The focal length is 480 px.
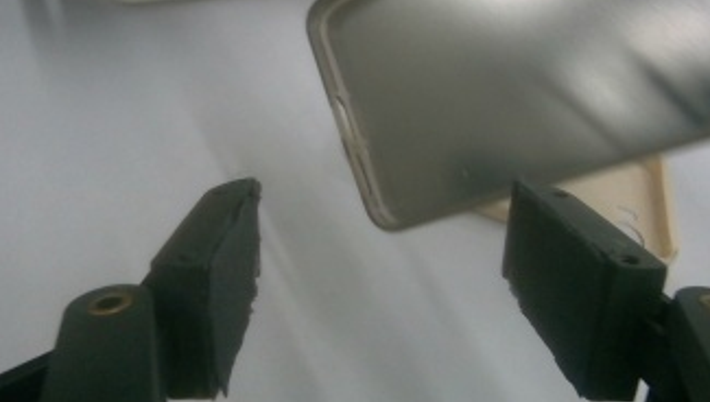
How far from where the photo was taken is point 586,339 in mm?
77

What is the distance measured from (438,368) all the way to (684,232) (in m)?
0.163

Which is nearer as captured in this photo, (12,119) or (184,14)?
(12,119)

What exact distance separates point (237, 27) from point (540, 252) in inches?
8.94

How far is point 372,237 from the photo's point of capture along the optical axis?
212 millimetres

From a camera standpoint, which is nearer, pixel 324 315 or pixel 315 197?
pixel 324 315

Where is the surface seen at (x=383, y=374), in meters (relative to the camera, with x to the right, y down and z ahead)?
(0.011, 0.065, 0.182)

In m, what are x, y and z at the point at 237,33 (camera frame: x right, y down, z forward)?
(-0.066, -0.094, 0.260)

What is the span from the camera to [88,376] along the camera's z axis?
0.170 ft

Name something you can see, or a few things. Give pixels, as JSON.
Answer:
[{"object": "case", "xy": [531, 73]}]

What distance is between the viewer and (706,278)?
0.240m

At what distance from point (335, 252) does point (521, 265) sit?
114 millimetres

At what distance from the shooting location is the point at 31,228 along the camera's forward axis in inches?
7.09

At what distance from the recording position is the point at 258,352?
0.176 meters

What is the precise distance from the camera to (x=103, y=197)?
0.193m

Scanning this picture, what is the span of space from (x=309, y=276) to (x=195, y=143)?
0.082 m

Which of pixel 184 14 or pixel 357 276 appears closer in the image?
pixel 357 276

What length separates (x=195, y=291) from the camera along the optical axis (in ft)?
0.221
